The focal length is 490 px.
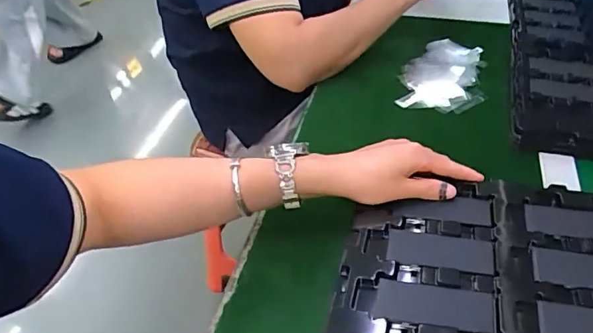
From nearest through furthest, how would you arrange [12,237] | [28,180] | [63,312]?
[12,237], [28,180], [63,312]

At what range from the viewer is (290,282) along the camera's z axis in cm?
45.7

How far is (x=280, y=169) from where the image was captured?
1.491 ft

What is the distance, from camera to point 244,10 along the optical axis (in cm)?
65.0

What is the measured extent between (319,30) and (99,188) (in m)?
0.36

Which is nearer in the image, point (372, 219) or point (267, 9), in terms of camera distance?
point (372, 219)

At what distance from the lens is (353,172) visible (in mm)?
453

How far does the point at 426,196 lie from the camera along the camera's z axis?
0.47m

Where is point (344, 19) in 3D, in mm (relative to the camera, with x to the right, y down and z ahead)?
(69, -202, 668)

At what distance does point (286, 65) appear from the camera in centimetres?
66.9

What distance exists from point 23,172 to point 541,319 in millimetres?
383

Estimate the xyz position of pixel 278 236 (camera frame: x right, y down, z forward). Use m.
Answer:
(-0.015, 0.070, 0.494)

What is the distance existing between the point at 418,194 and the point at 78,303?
66.8 centimetres

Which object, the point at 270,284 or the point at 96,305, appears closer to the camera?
the point at 270,284

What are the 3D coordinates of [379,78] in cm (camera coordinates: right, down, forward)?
(12.4, -12.9, 70.3)

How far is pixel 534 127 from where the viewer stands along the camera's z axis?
1.810ft

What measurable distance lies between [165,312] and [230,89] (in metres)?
0.41

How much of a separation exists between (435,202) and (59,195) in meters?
0.32

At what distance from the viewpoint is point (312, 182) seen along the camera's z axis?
45.5 cm

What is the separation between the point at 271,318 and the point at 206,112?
60.0cm

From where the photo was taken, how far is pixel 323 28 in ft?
2.20

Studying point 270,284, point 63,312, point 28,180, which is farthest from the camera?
point 63,312

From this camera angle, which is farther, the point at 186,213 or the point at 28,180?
the point at 186,213
